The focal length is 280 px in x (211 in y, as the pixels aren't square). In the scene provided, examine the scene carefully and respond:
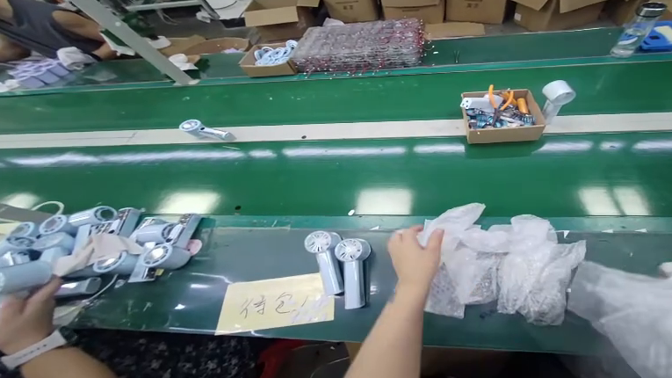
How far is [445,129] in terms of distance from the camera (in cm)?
68.4

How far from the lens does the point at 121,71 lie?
5.510 feet

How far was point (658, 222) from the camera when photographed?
43.7cm

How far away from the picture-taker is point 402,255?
435 millimetres

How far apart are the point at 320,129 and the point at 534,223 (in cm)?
72.6

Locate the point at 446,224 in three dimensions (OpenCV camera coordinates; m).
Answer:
(0.220, 0.098, 0.535)

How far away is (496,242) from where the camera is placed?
501mm

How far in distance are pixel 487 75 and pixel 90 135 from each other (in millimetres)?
1442

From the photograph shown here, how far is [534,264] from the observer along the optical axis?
0.46m

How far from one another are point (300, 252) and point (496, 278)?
438 mm

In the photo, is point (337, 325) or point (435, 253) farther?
point (337, 325)

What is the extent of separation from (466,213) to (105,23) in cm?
135.2

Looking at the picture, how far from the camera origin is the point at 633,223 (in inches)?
17.83

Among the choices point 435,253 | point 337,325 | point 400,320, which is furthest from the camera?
point 337,325

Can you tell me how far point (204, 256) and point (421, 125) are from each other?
67.5 centimetres

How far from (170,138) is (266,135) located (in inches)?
14.54

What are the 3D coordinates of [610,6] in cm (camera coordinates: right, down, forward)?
(213.9, -192.5, 145.3)

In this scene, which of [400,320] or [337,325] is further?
[337,325]

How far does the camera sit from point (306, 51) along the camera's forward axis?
1.00 m

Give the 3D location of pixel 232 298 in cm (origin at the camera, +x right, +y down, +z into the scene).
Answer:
(-18.9, 28.3, 68.5)

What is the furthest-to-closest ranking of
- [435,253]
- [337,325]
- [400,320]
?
[337,325]
[435,253]
[400,320]

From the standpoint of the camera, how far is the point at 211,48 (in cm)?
205.2
